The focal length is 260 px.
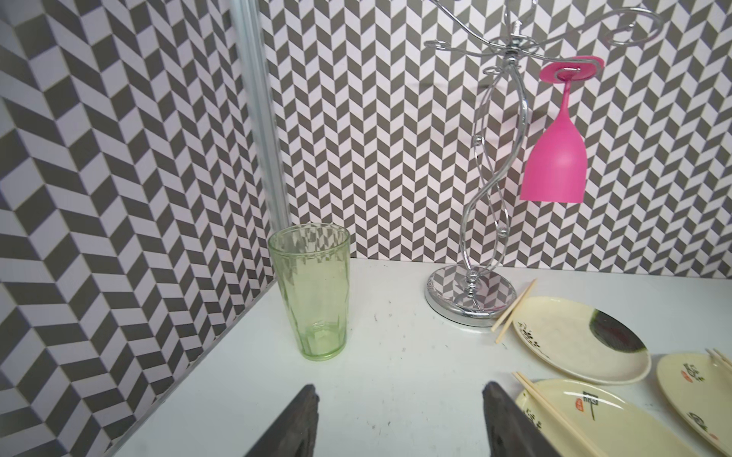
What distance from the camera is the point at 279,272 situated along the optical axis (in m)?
0.27

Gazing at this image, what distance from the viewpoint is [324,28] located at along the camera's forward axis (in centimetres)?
42.6

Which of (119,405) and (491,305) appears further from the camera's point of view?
(491,305)

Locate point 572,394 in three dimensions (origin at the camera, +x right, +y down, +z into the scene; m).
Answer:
(0.197, 0.149, 0.275)

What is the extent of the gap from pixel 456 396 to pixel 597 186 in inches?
17.47

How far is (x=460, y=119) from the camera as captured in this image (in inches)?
18.13

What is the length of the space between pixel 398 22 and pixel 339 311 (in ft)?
1.42

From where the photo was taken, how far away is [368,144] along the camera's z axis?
0.49 metres

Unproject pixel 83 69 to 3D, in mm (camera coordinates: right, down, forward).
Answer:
(-263, -143, 222)

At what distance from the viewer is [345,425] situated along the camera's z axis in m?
0.25

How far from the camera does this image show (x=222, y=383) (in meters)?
0.29

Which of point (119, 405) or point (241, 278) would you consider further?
point (241, 278)

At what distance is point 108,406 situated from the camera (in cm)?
24.8

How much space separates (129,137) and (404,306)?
385mm

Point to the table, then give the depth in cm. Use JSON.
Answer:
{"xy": [396, 356], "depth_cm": 32.7}

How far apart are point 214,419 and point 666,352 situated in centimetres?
54.9

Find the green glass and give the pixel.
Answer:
[312, 300]

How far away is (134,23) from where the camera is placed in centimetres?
25.9

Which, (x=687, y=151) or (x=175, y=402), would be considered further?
(x=687, y=151)
